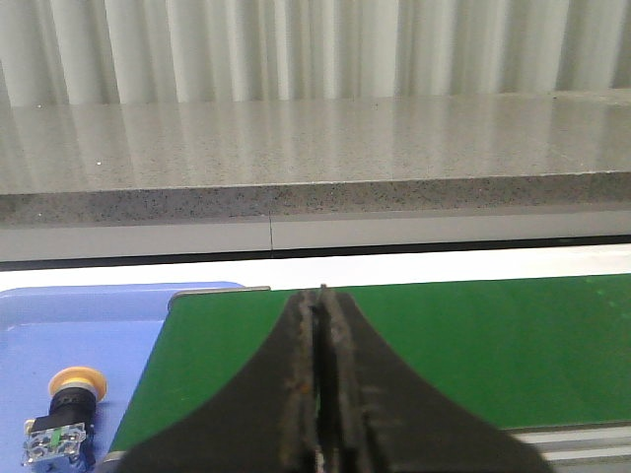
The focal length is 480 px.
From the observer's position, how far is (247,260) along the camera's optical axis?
57.0 cm

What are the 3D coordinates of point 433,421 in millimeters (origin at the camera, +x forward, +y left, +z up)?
(62, -15, -26)

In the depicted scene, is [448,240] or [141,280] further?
[448,240]

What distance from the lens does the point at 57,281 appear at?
0.54 metres

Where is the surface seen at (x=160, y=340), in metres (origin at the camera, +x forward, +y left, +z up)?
(0.331, 0.106, -0.086)

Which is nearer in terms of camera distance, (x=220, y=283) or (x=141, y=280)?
(x=220, y=283)

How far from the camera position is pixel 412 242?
58.5 cm

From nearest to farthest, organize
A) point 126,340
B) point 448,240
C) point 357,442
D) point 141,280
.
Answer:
point 357,442
point 126,340
point 141,280
point 448,240

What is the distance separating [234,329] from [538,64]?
0.96 m

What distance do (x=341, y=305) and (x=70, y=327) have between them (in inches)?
17.02

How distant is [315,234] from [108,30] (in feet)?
2.27

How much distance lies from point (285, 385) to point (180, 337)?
0.28 meters

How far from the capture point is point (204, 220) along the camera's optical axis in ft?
1.84

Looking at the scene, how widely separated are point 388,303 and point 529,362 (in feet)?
0.33

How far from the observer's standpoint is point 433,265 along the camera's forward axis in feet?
1.76

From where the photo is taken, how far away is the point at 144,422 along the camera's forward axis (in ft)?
0.87

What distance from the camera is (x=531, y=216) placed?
576 mm

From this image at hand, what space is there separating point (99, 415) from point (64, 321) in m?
0.14

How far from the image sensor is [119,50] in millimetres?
980

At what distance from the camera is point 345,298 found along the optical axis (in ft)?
0.35

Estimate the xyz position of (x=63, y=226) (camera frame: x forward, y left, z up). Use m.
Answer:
(0.556, 0.288, -0.013)

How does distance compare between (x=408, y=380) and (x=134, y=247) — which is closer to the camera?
(x=408, y=380)

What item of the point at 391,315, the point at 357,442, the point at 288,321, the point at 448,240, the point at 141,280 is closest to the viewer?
the point at 357,442
